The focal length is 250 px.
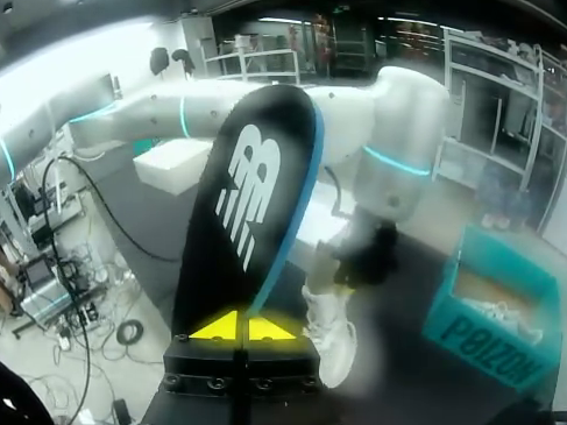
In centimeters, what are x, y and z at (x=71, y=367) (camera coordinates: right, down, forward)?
(-133.0, 102.0, 89.7)

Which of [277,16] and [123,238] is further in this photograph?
[277,16]

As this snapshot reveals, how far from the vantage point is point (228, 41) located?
4.262 m

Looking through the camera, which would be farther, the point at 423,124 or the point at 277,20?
the point at 277,20

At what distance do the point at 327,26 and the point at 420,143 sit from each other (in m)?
3.617

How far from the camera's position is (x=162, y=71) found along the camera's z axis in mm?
3638

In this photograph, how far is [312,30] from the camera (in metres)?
2.567

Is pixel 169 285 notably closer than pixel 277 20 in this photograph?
Yes

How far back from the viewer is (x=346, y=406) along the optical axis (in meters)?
0.361

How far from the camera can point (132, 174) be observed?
132.1 cm

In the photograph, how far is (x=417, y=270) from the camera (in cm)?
63.4

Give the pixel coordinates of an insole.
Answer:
(252, 191)

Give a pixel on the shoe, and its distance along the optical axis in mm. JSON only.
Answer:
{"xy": [331, 324], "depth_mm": 390}

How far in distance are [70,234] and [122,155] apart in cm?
139.8

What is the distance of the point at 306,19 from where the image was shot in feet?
8.701

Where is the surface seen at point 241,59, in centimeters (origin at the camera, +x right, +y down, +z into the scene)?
(-61.6, -260.1, 356.2)

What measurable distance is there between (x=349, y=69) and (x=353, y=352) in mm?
5754

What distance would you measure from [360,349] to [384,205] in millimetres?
355

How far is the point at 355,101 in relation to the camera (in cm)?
25.1
